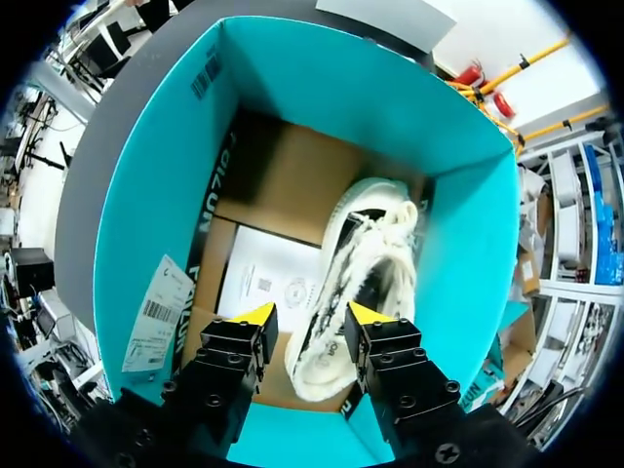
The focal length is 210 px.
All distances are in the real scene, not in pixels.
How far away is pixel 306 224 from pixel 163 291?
0.168 meters

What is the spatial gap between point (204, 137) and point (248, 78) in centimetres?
7.7

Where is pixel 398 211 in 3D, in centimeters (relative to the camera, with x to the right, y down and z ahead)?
(8.0, -1.9, 18.3)

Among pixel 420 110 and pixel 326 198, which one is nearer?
pixel 420 110

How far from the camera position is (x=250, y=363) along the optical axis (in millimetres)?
66

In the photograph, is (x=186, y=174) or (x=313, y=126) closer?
(x=186, y=174)

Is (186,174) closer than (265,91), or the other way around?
(186,174)

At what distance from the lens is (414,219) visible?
174mm

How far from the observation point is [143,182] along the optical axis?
0.094 meters

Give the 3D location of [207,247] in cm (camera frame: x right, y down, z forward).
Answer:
(-12.5, 1.8, 22.1)

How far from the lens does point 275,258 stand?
232mm

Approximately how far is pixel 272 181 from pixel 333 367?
0.234m

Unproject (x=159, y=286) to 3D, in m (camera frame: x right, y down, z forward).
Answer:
(-0.128, 0.045, 0.132)

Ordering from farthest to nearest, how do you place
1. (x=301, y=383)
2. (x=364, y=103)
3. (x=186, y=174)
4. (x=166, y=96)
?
(x=301, y=383), (x=364, y=103), (x=186, y=174), (x=166, y=96)

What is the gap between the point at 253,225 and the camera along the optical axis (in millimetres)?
229

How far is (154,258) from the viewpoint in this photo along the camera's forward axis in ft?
0.400

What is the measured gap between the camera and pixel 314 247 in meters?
0.239

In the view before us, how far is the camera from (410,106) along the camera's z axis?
0.472ft

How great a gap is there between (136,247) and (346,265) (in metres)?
0.161

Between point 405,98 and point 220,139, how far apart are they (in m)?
0.181

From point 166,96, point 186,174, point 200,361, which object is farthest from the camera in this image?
point 186,174

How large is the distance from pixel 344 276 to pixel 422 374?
11.0cm

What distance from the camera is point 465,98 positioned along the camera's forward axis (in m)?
0.105
